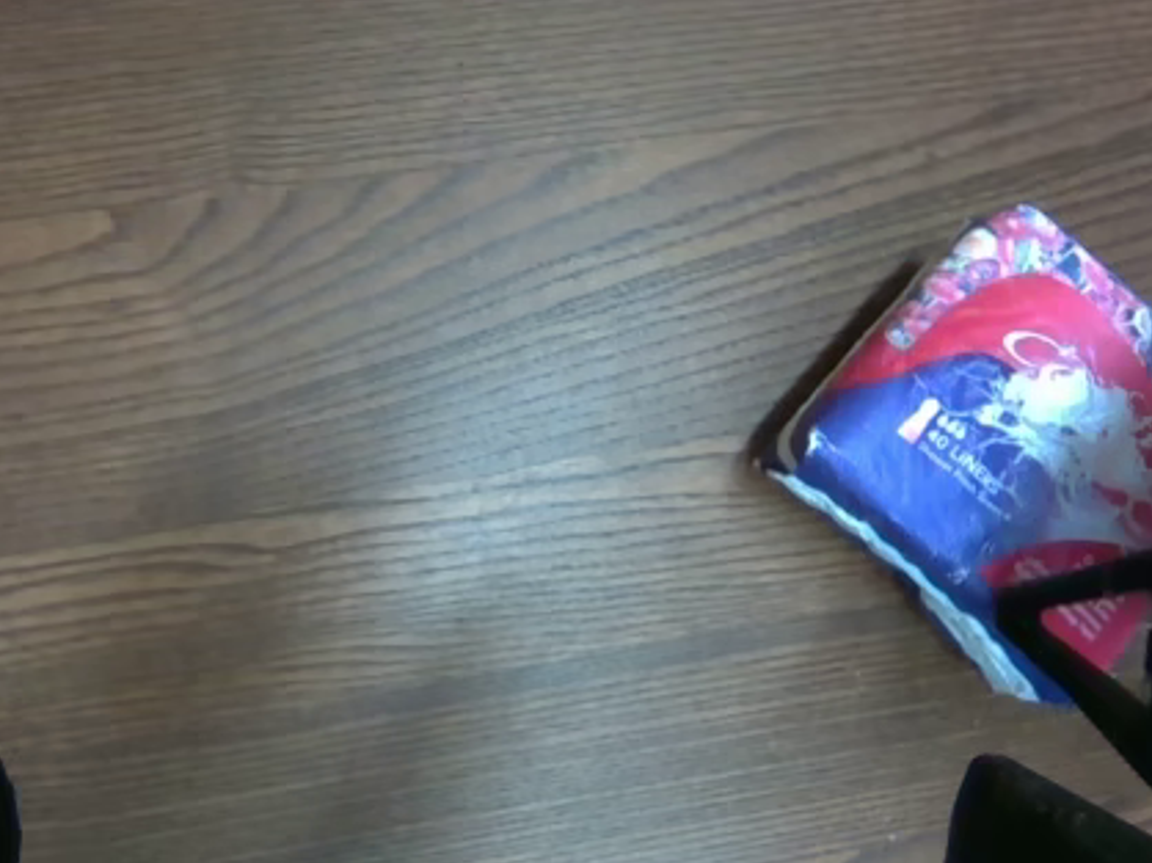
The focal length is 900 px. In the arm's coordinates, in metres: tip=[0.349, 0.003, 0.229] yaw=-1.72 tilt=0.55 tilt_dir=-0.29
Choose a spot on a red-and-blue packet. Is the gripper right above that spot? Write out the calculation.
Red-and-blue packet: at (1023, 442)
Going straight down, the gripper lands at: (412, 636)
Offset right in the image ≈ 0.203 m
Offset up in the image ≈ 0.069 m
Image right, in the arm's axes = (cos(yaw), sin(yaw)) = (cos(-1.72), sin(-1.72)) = (-0.149, -0.989)
Image up, in the arm's axes = (-sin(yaw), cos(yaw)) = (0.989, -0.149)
Move = offset right * image right + offset up * image up = 0.203 * (-0.149, -0.989) + 0.069 * (0.989, -0.149) = (0.038, -0.211) m
Goal = tip + move = (0.349, 0.003) + (0.038, -0.211) = (0.387, -0.208) m
Distance to move = sqrt(0.038^2 + (-0.211)^2) = 0.214 m
Lined up (within 0.02 m)? 0.214 >= 0.02, so no
